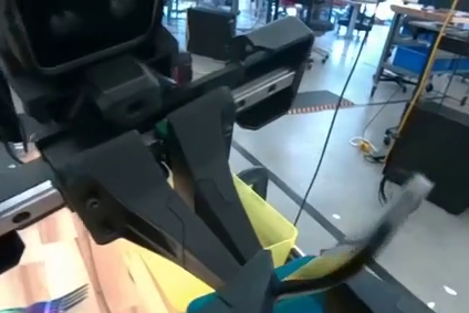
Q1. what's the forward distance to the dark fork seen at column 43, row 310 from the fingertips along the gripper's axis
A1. 9.5in forward.

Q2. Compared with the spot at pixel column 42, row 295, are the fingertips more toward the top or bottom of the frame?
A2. The fingertips are closer to the top edge than the spot at pixel column 42, row 295.

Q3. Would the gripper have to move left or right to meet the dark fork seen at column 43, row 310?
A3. Left, no doubt.

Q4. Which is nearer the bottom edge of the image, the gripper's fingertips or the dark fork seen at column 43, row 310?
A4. The dark fork seen at column 43, row 310 is nearer the bottom of the image than the gripper's fingertips.

